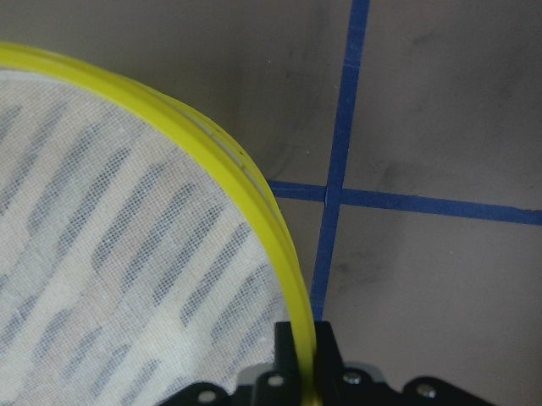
Input: What depth does the camera see pixel (293, 389) at (millimetres)? No need to be exact. Just the number.
Output: 109
Input: More than 100 mm between the camera and pixel (141, 219)? (yes/no)
Output: yes
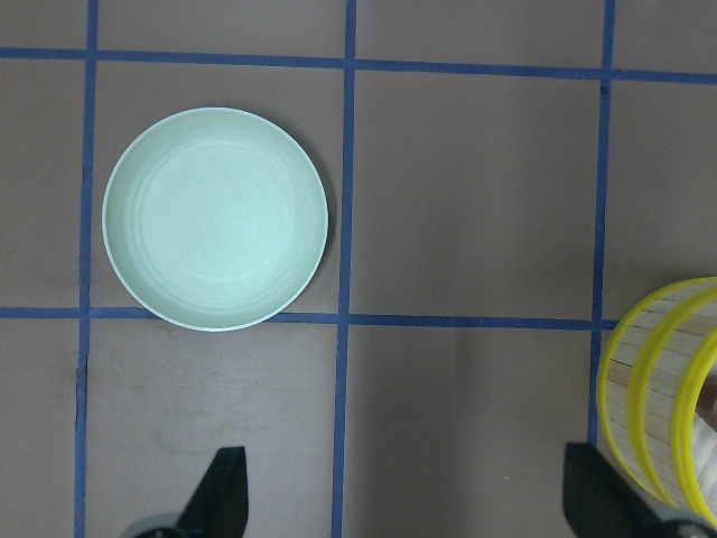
Input: What depth does the camera see pixel (278, 28) at (millimetres)? No need to be exact. Just the number.
Output: 491
Input: More than 200 mm between the camera and pixel (401, 164)? (yes/no)
Output: yes
